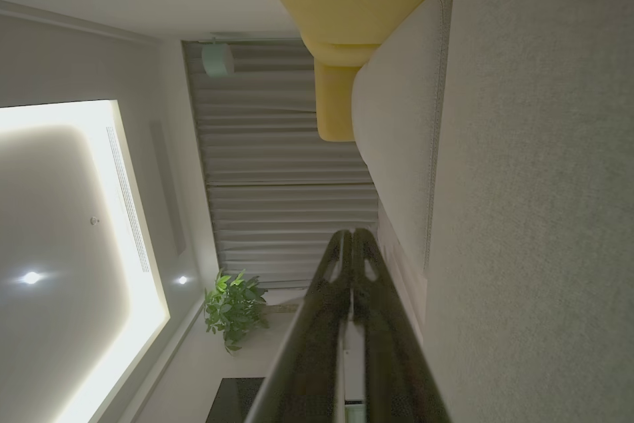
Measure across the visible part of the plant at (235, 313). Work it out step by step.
Real span: about 72.5 cm
Opposite edges: (234, 280), (237, 349)
Span in pixels = sqrt((237 - 234)^2 + (349 - 280)^2) = 69 px
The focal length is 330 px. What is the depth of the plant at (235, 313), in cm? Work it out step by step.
Depth = focal length * real span / span in pixels = 330 * 72.5 / 69 = 346.7 cm
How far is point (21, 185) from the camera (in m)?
2.060
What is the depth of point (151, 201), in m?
3.282
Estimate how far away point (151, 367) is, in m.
3.173
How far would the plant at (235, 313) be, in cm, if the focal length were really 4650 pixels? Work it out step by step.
Depth = focal length * real span / span in pixels = 4650 * 72.5 / 69 = 4885.9 cm
